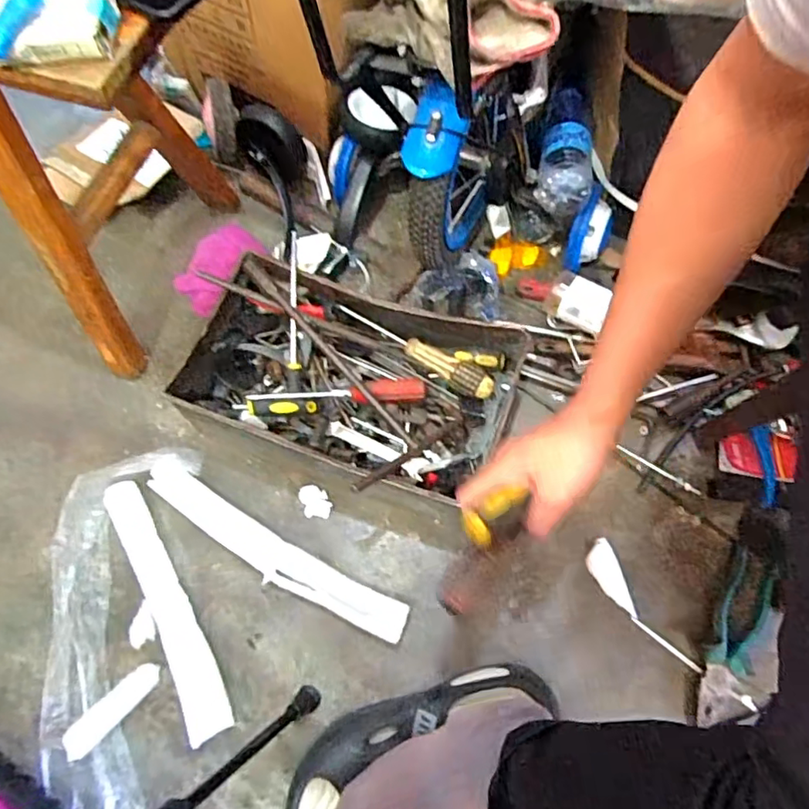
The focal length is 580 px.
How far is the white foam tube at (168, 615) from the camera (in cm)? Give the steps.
Endpoints: (123, 481), (215, 736)
Actual size ≈ 29.8 cm
Apparent size = √((215 - 123)² + (736 - 481)²) = 271 px
Depth = focal length · actual size / apparent size = 580 · 29.8 / 271 = 63.8 cm
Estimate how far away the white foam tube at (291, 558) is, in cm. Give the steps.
Endpoints: (148, 479), (402, 636)
Actual size ≈ 33.3 cm
Apparent size = √((402 - 148)² + (636 - 479)²) = 299 px
Depth = focal length · actual size / apparent size = 580 · 33.3 / 299 = 64.6 cm
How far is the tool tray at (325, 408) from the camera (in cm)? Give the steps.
Endpoints: (201, 336), (510, 424)
Actual size ≈ 37.8 cm
Apparent size = √((510 - 201)² + (424 - 336)²) = 321 px
Depth = focal length · actual size / apparent size = 580 · 37.8 / 321 = 68.3 cm
